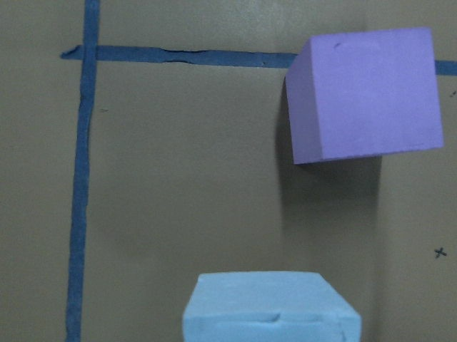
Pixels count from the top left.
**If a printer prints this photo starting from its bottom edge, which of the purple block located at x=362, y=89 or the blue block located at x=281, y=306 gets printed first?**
the blue block

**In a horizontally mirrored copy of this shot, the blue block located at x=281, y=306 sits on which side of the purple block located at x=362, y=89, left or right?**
right

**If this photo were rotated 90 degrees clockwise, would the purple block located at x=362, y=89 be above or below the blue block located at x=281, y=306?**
below

